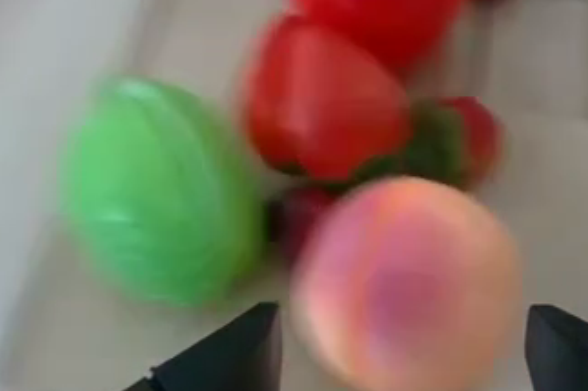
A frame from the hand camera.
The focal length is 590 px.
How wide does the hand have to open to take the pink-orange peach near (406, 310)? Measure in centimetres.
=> 5.2 centimetres.
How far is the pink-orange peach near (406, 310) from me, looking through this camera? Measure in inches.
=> 5.0 inches.
